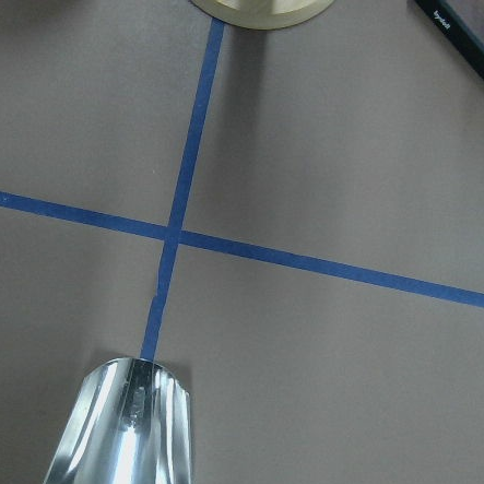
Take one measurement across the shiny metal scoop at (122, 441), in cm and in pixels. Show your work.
True span ≈ 8.4 cm
Opposite edges: (60, 441), (189, 441)
Span in pixels = 189 - 60 = 129 px
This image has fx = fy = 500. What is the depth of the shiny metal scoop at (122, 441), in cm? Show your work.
Distance from the camera = focal length × true span / span in pixels = 500 × 8.4 / 129 = 32.6 cm
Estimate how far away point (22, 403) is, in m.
0.346
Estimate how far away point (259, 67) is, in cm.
36.3
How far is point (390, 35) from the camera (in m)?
0.371
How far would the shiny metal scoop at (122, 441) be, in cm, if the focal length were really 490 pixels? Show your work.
Distance from the camera = focal length × true span / span in pixels = 490 × 8.4 / 129 = 31.9 cm
